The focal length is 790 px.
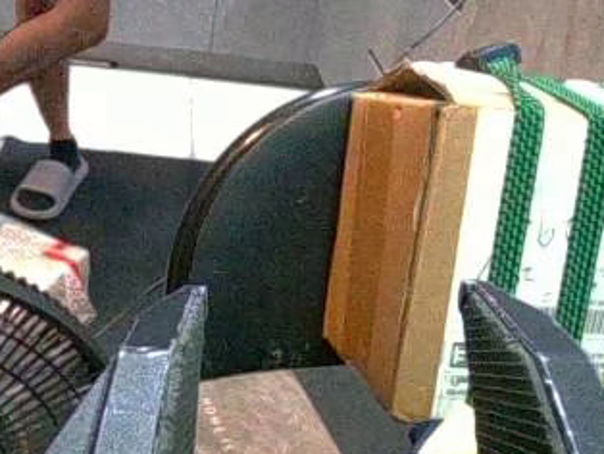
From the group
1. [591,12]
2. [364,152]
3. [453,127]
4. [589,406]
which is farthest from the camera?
[591,12]

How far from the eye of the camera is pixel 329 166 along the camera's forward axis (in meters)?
0.448

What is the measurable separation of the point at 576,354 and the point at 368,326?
31.6cm

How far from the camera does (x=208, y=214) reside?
1.436ft

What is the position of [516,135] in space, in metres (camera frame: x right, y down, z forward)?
(0.095, -0.041, 0.358)

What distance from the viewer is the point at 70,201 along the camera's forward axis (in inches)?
55.05

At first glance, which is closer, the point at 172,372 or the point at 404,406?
the point at 172,372

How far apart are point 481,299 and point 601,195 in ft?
0.974

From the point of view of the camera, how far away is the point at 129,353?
8.8 centimetres

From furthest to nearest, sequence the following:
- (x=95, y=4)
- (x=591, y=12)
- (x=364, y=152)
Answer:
(x=95, y=4)
(x=591, y=12)
(x=364, y=152)

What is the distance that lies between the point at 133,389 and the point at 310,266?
0.375 meters

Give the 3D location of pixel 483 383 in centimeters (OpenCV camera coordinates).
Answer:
(2.3, 1.9, 10.0)

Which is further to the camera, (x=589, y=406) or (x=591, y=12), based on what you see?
(x=591, y=12)

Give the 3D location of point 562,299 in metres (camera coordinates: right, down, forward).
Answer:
(0.122, 0.034, 0.380)

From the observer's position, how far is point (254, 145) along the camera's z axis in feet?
1.450

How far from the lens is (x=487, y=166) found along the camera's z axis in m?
0.357

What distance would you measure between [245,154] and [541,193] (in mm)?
161

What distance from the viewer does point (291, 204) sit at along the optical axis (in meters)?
0.447

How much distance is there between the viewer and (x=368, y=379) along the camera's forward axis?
1.306 ft

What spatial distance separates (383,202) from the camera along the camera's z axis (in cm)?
39.4

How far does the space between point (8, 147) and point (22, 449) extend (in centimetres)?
113.1

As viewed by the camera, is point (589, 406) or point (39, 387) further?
point (39, 387)

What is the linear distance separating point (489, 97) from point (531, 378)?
0.292 m
